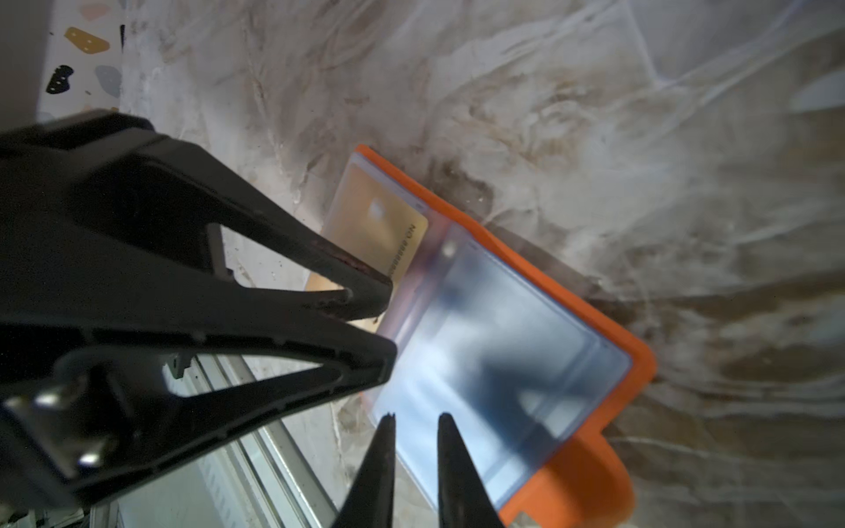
Lateral offset, tool tip to the gold credit card near x=374, y=224, in centimeters?

1.8 left

